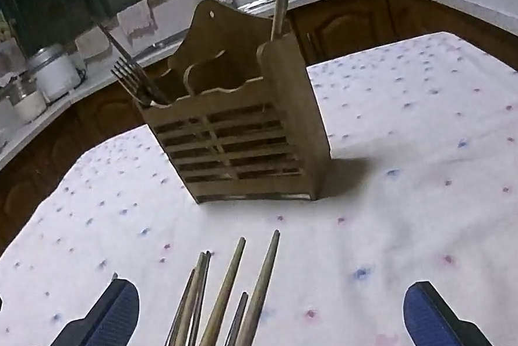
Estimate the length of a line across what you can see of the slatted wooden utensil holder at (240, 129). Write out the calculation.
Real size ~ 17.9 cm
Edges: (232, 8), (237, 198)
Size in the image = sqrt((237 - 232)**2 + (198 - 8)**2) = 190 px
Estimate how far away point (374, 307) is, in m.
0.202
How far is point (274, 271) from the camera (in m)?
0.259
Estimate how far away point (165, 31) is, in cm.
176.0
